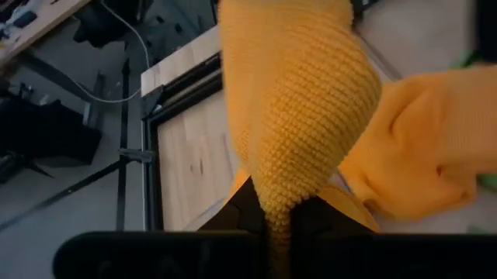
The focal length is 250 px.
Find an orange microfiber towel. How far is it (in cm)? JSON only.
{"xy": [425, 147], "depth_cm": 24.4}
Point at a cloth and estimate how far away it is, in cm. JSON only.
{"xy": [303, 87], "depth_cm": 6.7}
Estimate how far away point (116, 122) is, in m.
1.998
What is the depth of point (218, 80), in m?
0.445
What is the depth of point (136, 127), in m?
1.866
